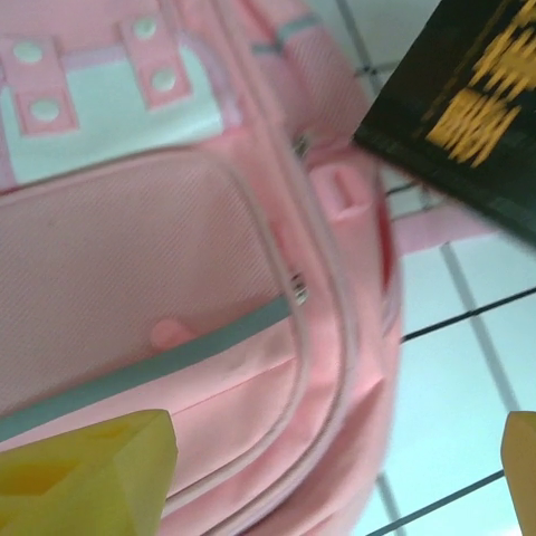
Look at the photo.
> Which direction and how far sideways to align the fingertips with the pink strap at (420, 231)?
A) right: 5.9 cm
B) left: 5.9 cm
A
> How far does the pink buckle at (150, 41) sit from the gripper fingertips?
A) 23.1 cm
B) 35.7 cm
A
> The pink strap at (420, 231) — depth?
A) 87.8 cm
B) 52.5 cm
C) 31.4 cm
D) 146.7 cm
C
